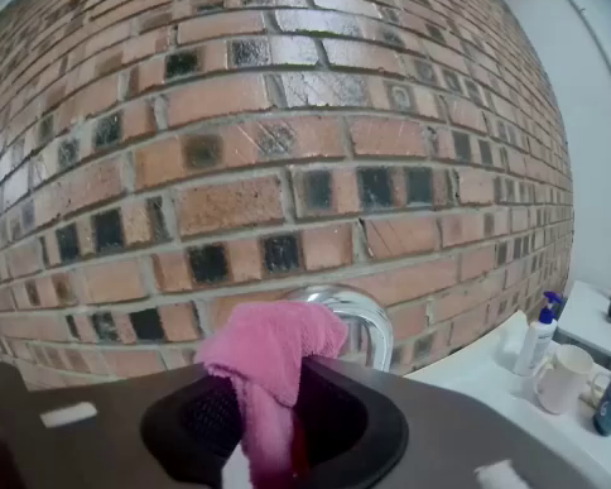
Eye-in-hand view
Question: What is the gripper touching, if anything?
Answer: A pink fuzzy cloth

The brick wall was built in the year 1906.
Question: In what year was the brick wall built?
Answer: The brick wall was built in 1906.

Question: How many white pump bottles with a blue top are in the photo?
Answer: There is one white pump bottle with a blue top.

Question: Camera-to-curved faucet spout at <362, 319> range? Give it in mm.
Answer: About 139 millimeters from the camera.

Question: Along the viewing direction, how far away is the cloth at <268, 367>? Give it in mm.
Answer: I'd estimate 75 millimeters.

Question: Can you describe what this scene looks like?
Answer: A reddish brick wall with some dark bricks fills most of the view, curved by the wide lens. In front of it are a shiny curved metal pipe and a pink cloth hanging over a dark piece with an opening. On the right, a white surface holds a pump bottle and a pale mug.

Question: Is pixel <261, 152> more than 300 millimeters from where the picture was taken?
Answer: no

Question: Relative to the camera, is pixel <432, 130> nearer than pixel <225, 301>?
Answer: no

